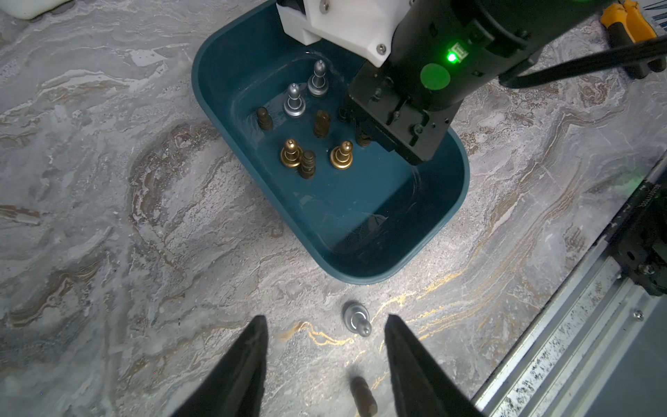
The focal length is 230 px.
[request] How far away from the fingertips is the teal storage box near 463,188?
1. 16.6cm
2. 2.0cm
3. 4.0cm
4. 8.2cm
[reply] 1.
